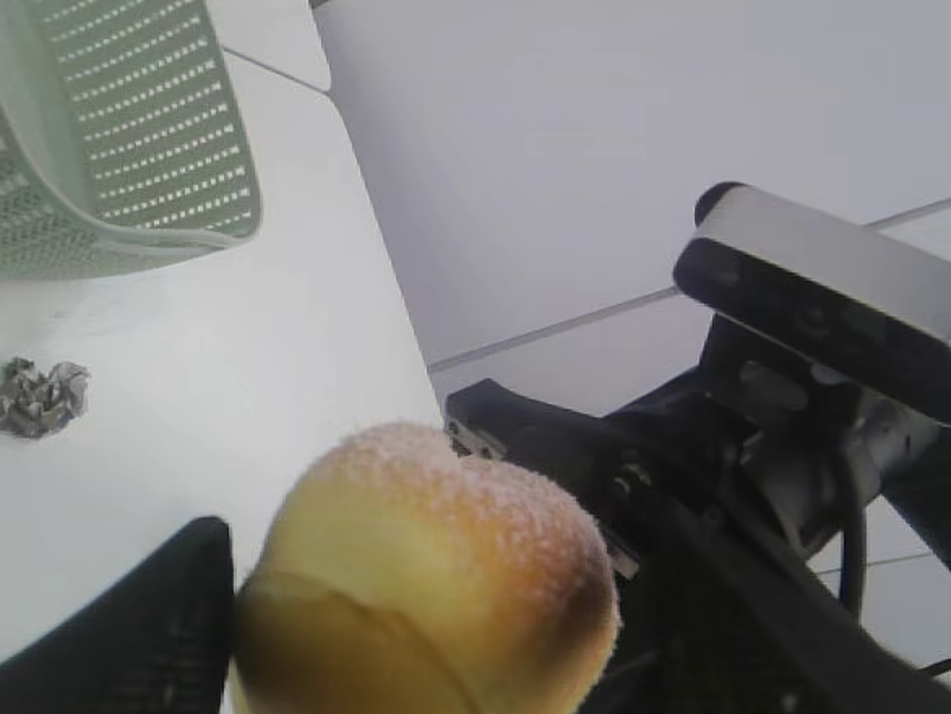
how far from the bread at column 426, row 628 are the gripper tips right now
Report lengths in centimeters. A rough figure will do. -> 2 centimeters, roughly.
